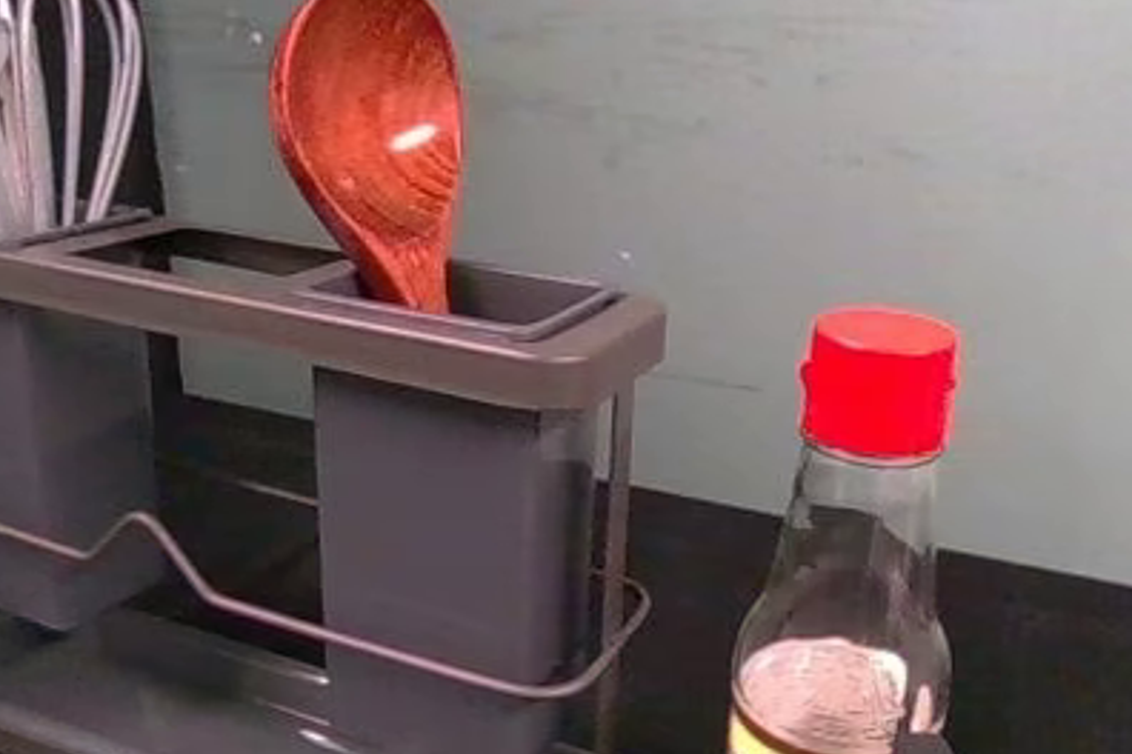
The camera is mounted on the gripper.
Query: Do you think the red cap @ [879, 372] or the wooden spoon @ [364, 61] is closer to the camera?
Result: the red cap
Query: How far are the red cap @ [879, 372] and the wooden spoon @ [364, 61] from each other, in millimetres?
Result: 145 millimetres
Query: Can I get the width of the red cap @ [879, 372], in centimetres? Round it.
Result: 3 centimetres
